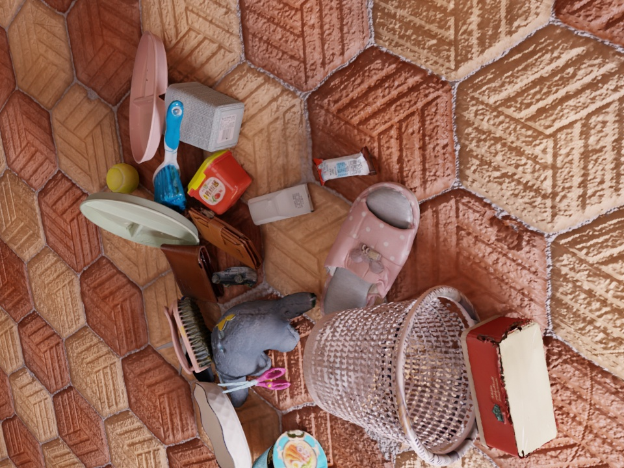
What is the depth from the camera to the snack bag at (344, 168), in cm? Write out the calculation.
Edge pixels: (317, 172), (371, 160)
Real size parallel to the image plane ≈ 8.4 cm
Apparent size = √((371 - 317)² + (172 - 160)²) = 55 px
Focal length ≈ 600 px
Distance = focal length · real size / apparent size = 600 · 8.4 / 55 = 91.6 cm
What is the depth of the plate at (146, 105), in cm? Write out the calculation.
Edge pixels: (148, 32), (143, 162)
Real size parallel to the image plane ≈ 23.0 cm
Apparent size = √((148 - 143)² + (162 - 32)²) = 130 px
Distance = focal length · real size / apparent size = 600 · 23.0 / 130 = 106.2 cm
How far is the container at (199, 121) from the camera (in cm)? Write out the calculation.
Edge pixels: (165, 105), (244, 105)
Real size parallel to the image plane ≈ 13.4 cm
Apparent size = 244 - 165 = 79 px
Distance = focal length · real size / apparent size = 600 · 13.4 / 79 = 101.8 cm
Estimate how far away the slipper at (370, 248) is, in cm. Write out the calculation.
Edge pixels: (389, 182), (325, 315)
Real size parallel to the image plane ≈ 22.5 cm
Apparent size = √((389 - 325)² + (315 - 182)²) = 148 px
Distance = focal length · real size / apparent size = 600 · 22.5 / 148 = 91.2 cm
